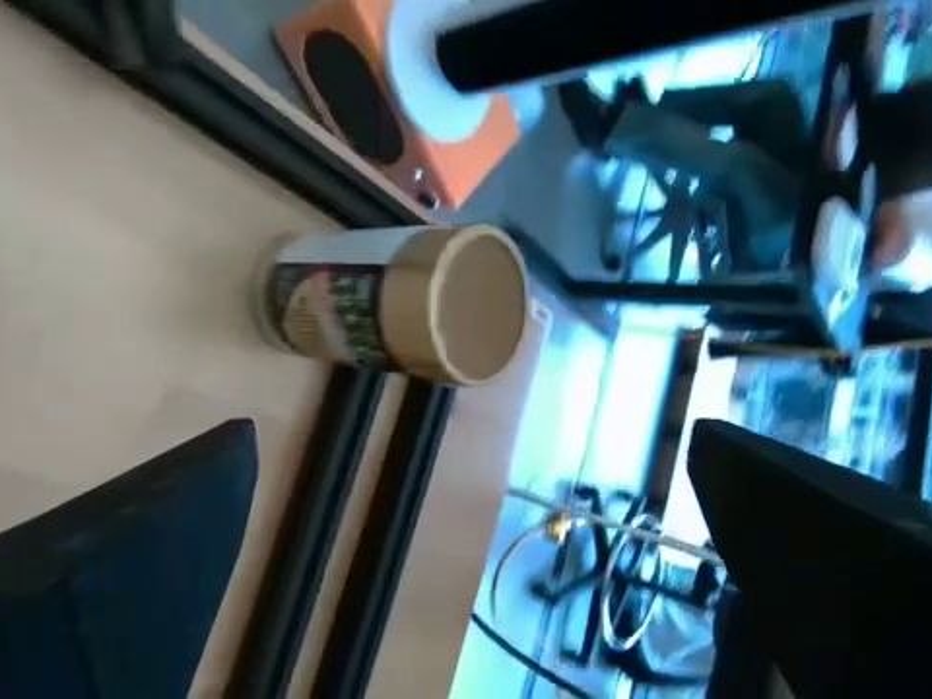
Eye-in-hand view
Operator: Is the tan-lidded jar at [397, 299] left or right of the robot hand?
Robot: left
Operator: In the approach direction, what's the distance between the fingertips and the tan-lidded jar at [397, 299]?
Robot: around 11.7 centimeters
